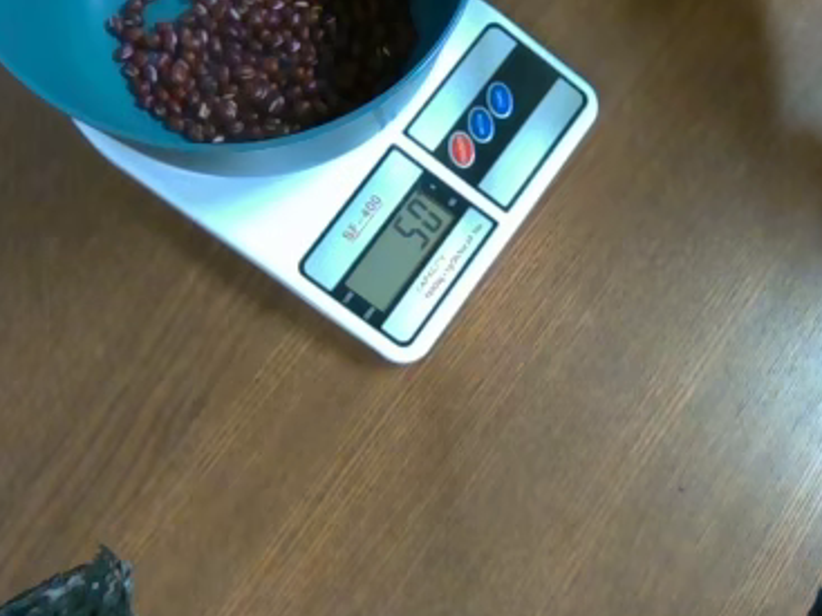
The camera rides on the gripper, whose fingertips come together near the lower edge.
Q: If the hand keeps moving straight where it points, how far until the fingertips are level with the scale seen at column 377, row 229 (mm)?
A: 223 mm.
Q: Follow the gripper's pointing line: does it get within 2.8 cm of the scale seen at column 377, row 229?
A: No.
